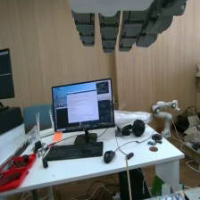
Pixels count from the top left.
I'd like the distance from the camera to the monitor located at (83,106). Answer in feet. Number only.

3.5

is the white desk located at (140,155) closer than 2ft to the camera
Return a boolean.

False

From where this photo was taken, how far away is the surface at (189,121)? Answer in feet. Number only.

7.7

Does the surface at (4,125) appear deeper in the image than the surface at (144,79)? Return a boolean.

False

